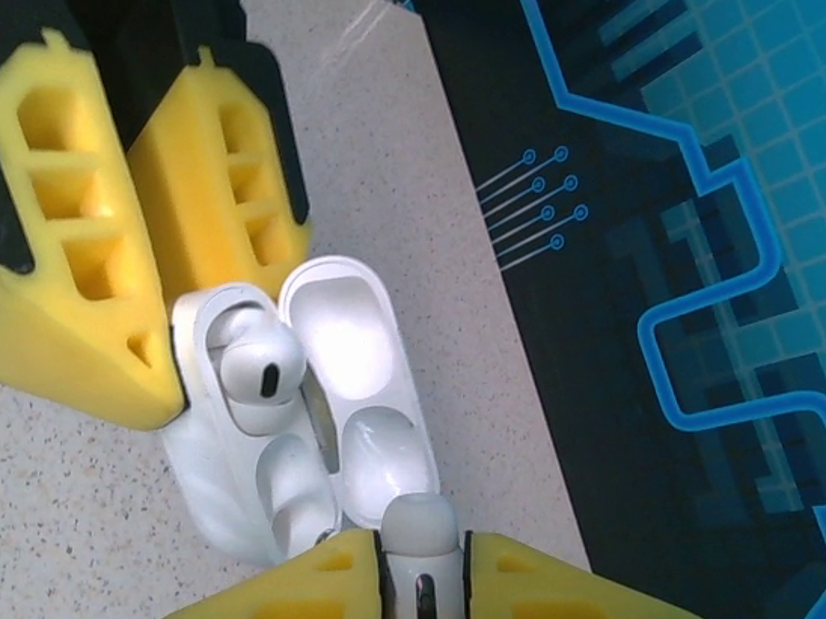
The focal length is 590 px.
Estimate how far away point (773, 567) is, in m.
0.551
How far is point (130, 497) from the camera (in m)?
0.387
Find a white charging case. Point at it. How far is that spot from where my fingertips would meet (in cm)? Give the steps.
Where the fingertips would meet: pixel (425, 563), depth: about 9.3 cm
White charging case: pixel (269, 496), depth: about 11.3 cm
Forward = object depth - fingertip depth = 11.3 - 9.3 = 2.0 cm
Right of the fingertips: about -3.0 cm
Down from the fingertips: about -0.6 cm
Total distance = sqrt(forward^2 + right^2 + down^2) = sqrt(2.0^2 + (-3.0)^2 + (-0.6)^2) = 3.7 cm
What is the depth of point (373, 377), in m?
0.117
